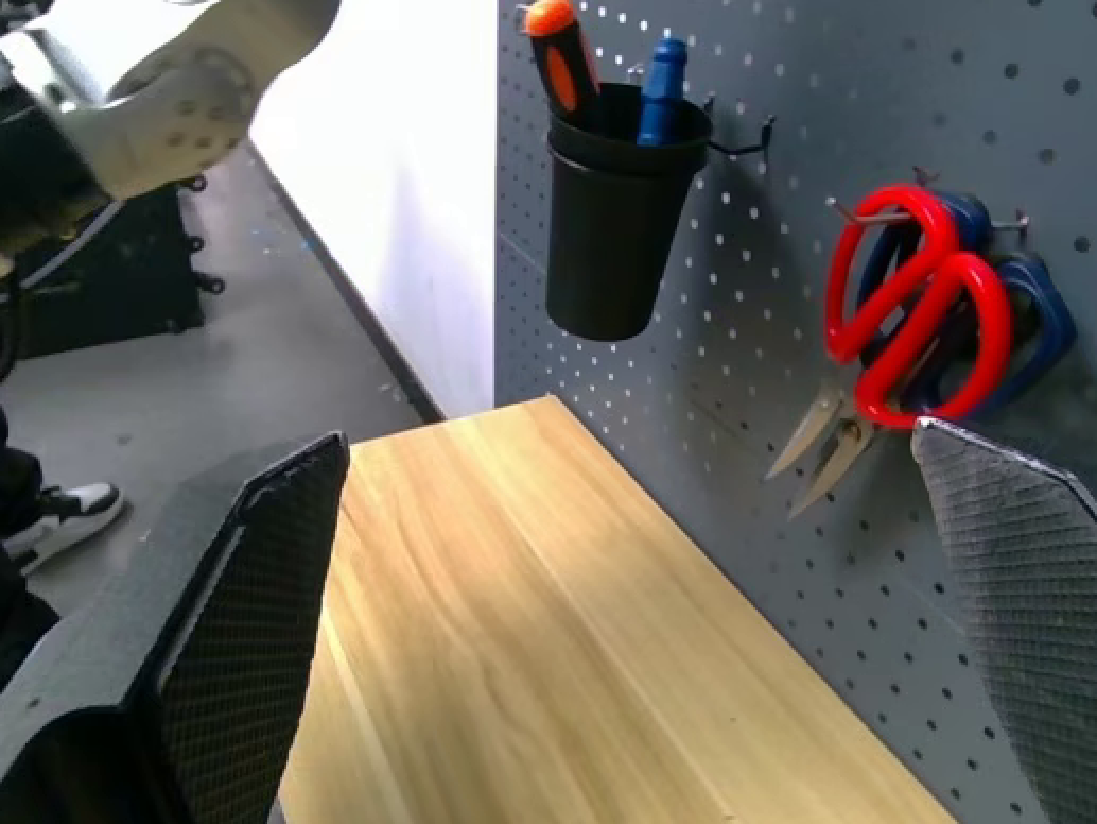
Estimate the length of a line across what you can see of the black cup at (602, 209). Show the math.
Actual span ≈ 6.4 cm
Edge pixels: (552, 194), (674, 232)
Span in the image = √((674 - 552)² + (232 - 194)²) = 128 px
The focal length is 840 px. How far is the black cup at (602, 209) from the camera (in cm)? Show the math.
Depth = focal length × actual span / span in the image = 840 × 6.4 / 128 = 42.0 cm
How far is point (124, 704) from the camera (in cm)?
5.7
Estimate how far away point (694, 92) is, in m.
0.463
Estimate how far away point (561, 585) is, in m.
0.536
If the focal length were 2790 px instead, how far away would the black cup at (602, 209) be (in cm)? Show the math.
Depth = focal length × actual span / span in the image = 2790 × 6.4 / 128 = 139.5 cm
